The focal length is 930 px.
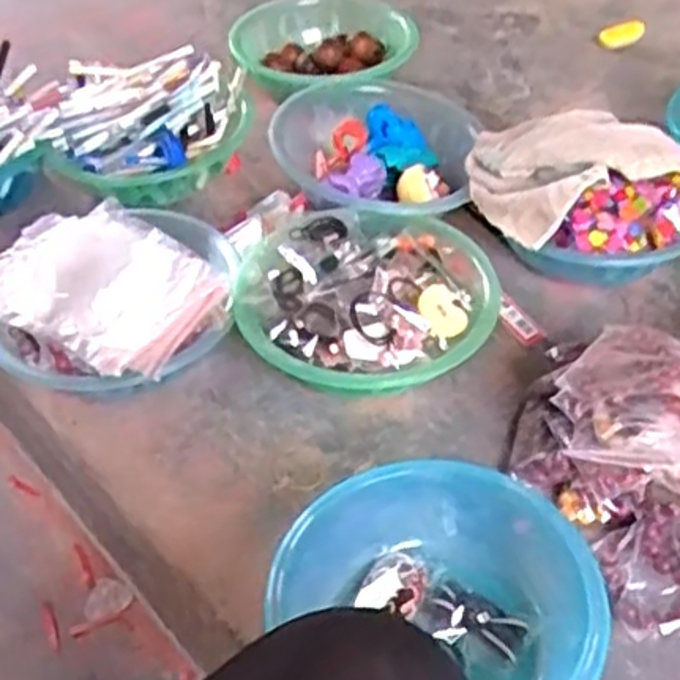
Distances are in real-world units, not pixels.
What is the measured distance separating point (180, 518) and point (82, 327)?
0.182 meters

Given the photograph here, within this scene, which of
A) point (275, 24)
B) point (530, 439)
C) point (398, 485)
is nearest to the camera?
point (398, 485)

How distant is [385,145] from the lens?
1.034 meters

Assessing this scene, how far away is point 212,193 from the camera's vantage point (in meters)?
1.078

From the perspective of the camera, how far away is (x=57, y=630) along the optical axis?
90.2 centimetres

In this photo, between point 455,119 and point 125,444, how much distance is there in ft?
1.686

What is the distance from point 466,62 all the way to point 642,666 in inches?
31.68

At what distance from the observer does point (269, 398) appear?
844mm

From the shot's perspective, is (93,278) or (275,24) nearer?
(93,278)

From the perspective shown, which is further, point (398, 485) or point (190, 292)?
point (190, 292)

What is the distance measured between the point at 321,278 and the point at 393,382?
0.126 meters

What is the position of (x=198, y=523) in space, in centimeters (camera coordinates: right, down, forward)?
(-11.8, 15.2, 77.2)

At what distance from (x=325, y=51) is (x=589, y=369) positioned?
0.617m

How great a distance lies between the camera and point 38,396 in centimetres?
85.2

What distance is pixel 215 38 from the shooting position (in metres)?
1.374

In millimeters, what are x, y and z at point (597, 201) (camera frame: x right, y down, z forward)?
(240, -129, 872)

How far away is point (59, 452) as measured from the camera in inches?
34.14

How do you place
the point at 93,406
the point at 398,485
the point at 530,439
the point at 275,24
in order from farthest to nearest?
1. the point at 275,24
2. the point at 93,406
3. the point at 530,439
4. the point at 398,485

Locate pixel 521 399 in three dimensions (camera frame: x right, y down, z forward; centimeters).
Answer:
(16.0, 5.3, 82.2)

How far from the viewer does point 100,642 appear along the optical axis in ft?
2.956

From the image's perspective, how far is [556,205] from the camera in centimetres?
86.4

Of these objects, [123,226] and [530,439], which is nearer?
[530,439]

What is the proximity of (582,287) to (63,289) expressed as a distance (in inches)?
19.31
